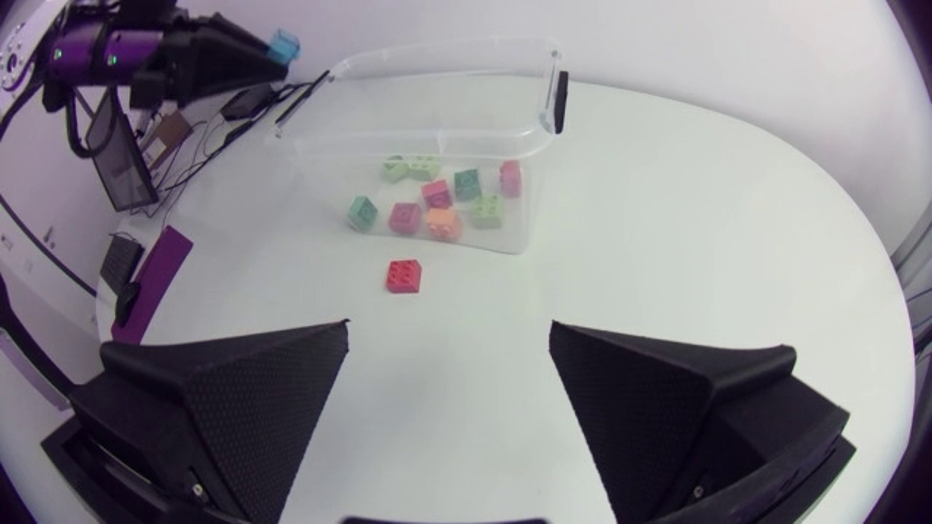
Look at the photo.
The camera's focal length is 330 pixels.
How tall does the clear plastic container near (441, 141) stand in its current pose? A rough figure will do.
18 cm.
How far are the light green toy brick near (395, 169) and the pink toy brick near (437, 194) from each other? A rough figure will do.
4 cm.
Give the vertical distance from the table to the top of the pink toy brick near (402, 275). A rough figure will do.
2 cm.
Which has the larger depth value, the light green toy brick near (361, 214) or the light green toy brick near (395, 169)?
The light green toy brick near (361, 214).
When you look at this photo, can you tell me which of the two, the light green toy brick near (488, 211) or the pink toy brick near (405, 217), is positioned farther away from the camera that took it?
The pink toy brick.
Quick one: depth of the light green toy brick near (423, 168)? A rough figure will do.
25 cm.
